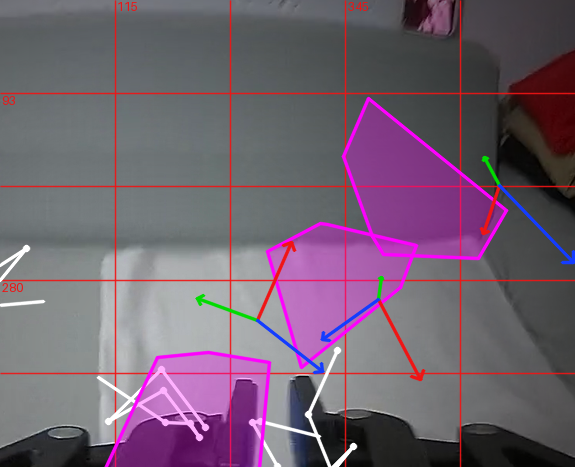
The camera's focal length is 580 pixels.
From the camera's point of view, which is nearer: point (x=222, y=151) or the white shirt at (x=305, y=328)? The white shirt at (x=305, y=328)
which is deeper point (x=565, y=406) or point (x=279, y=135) Point (x=279, y=135)
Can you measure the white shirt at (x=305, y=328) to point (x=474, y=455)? 43.9 centimetres
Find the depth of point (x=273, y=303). 54.8 centimetres
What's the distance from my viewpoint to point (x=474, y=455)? 8.6 centimetres
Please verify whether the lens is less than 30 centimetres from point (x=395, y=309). No
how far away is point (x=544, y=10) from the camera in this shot 72.9 centimetres
